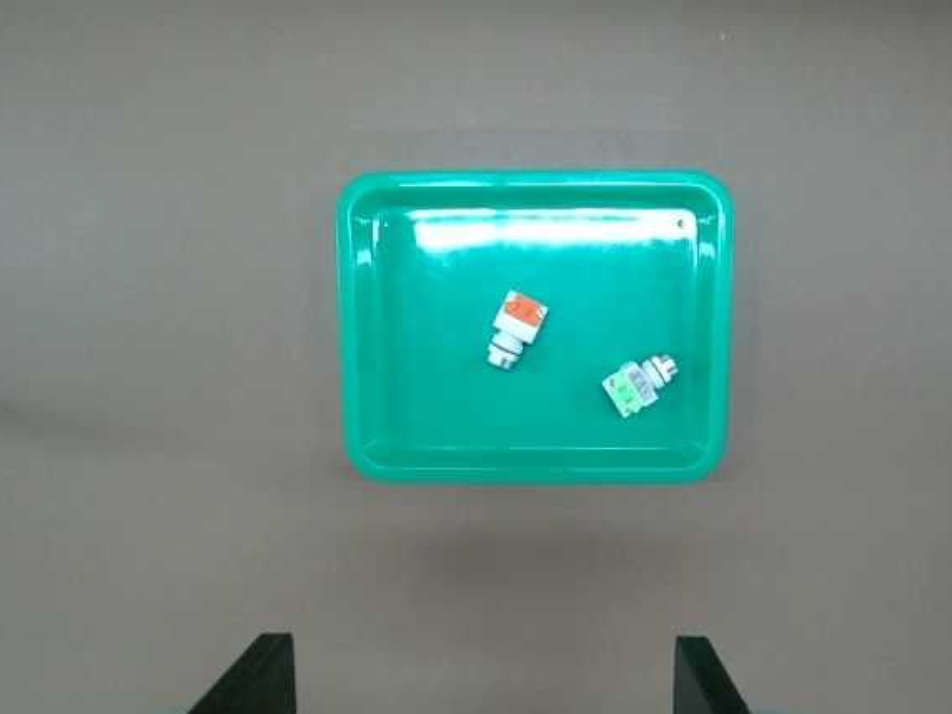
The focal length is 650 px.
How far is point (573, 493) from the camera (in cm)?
59.5
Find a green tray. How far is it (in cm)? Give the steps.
Location: (624, 253)
Edges: (340, 327), (729, 327)
Span in the image = 729 - 340 = 389 px
True span ≈ 33.0 cm
Distance from the camera = focal length × true span / span in the image = 650 × 33.0 / 389 = 55.1 cm
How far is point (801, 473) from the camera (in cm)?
58.8
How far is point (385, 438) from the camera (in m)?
0.59
